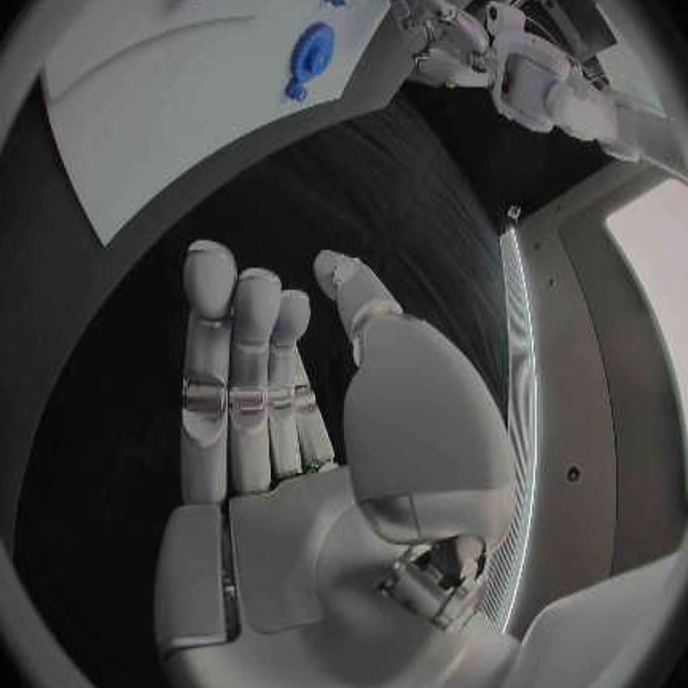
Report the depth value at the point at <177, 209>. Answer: 176 mm
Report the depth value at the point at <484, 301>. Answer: 1575 mm
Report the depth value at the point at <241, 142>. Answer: 195 mm
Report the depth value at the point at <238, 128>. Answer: 168 mm
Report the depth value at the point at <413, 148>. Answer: 1490 mm
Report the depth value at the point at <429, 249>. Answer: 1215 mm
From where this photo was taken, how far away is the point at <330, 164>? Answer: 904 mm
